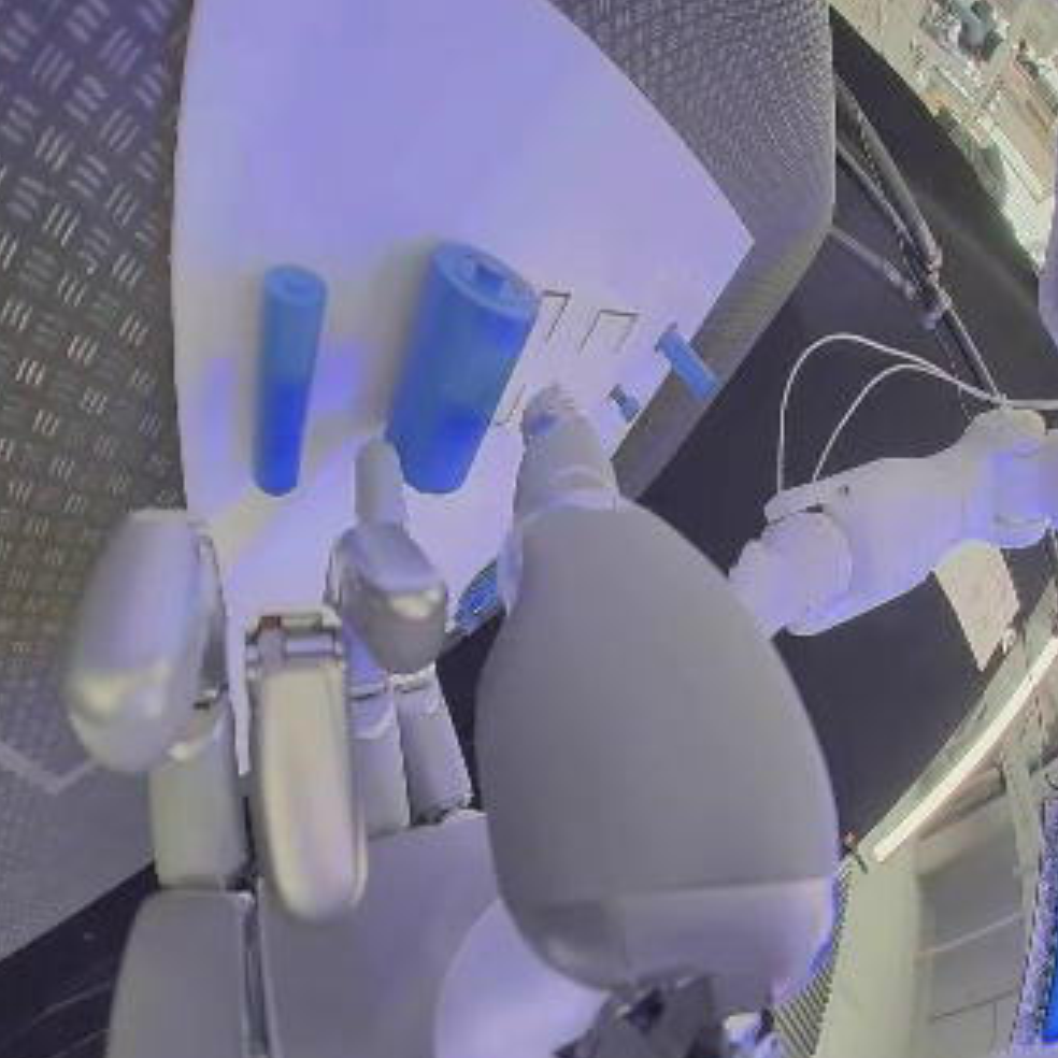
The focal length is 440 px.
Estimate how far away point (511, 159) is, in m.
0.106
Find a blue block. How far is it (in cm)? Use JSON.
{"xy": [288, 298], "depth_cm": 8.1}
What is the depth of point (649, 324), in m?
0.248
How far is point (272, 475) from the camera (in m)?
0.110
